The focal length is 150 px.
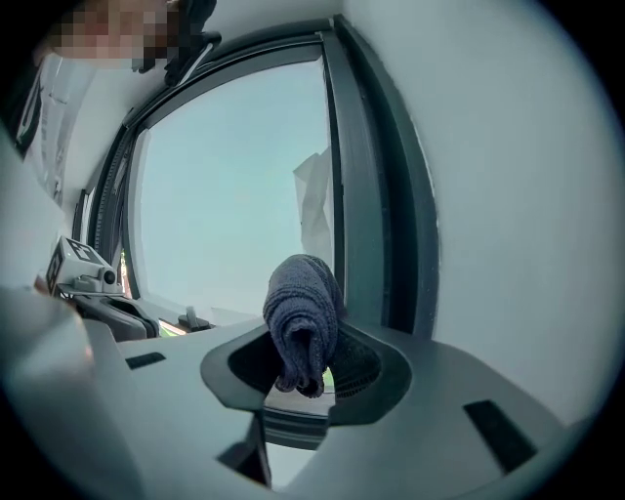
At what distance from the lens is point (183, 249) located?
33.5cm

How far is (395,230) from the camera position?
0.105m

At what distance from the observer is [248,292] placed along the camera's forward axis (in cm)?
31.9

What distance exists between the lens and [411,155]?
8.8cm

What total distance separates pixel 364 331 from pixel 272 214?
0.900ft

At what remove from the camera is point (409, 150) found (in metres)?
0.089

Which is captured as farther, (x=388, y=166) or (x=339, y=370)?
(x=388, y=166)

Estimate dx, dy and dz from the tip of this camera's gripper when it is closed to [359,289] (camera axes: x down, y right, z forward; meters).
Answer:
(-0.019, 0.045, 0.004)

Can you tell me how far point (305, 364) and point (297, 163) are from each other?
0.317 meters

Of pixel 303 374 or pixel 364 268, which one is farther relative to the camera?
pixel 364 268

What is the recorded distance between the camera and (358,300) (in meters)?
0.111

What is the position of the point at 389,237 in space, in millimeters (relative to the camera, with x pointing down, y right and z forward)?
(-7, 60, 108)

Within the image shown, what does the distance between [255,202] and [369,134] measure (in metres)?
0.254

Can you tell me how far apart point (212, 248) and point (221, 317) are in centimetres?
18.8

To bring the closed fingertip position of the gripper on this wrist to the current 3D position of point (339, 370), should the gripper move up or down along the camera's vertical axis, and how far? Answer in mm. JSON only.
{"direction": "down", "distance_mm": 26}

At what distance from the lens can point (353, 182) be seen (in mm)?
117

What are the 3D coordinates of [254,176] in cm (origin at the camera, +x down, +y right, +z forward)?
(-15.2, -12.6, 29.2)

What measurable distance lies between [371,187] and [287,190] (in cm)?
21.0

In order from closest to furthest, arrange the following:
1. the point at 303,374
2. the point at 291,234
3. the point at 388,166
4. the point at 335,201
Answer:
the point at 303,374 → the point at 388,166 → the point at 335,201 → the point at 291,234

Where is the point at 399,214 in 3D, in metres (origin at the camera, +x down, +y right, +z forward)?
(-0.024, 0.066, 0.101)

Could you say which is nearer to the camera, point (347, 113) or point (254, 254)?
point (347, 113)

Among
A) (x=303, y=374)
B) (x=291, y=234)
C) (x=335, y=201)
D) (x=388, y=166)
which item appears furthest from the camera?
(x=291, y=234)

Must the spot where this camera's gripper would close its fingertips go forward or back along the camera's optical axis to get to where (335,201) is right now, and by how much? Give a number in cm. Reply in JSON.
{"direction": "forward", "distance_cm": 11.5}

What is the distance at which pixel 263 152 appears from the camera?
285mm

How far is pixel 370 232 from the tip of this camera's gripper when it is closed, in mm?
83

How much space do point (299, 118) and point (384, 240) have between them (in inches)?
13.34

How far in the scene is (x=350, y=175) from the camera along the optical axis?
0.118 meters
